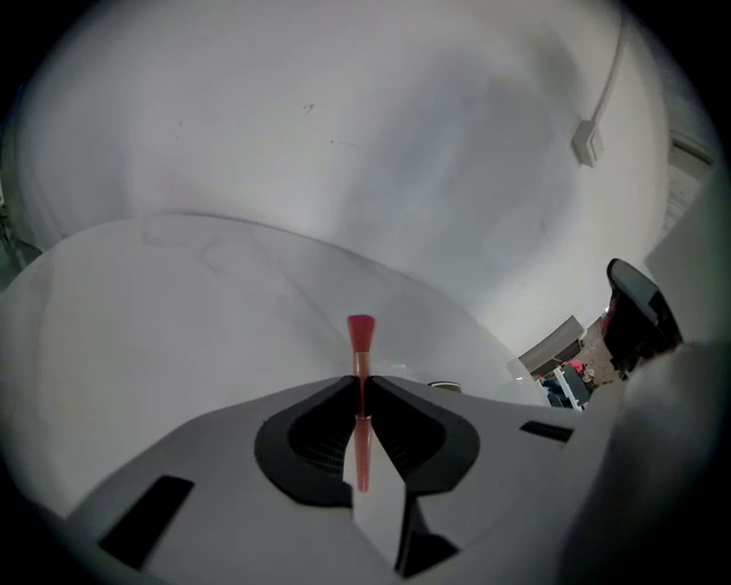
Question: How far off is the point at <274, 334> from whoever took this picture in m?
Answer: Around 0.170 metres

Question: Find the distance between the point at <433, 184> and the camera. In m, please.
Answer: Around 0.271 metres

Question: How far does the camera sit from the point at <246, 209> in m?
Answer: Around 0.278 metres

Question: closer to camera: the point at <438, 266> or the point at <215, 309>?
Answer: The point at <215, 309>

Question: Quick one: depth of the point at <497, 280> in m?
Answer: Around 0.434 metres

Question: Find the distance between the point at <340, 135> and the camera. In m, please.
Answer: Around 0.215 metres

Question: How far is the point at <497, 280> to the point at <438, 266> in m?
Answer: Around 0.222 metres

